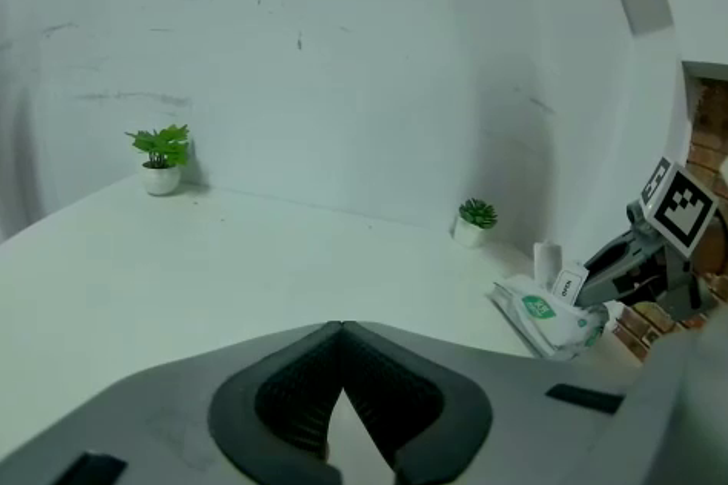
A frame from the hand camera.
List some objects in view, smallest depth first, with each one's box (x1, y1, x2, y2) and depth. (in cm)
1. green potted plant: [127, 124, 189, 195], 27.2 cm
2. green potted plant: [453, 198, 498, 247], 35.4 cm

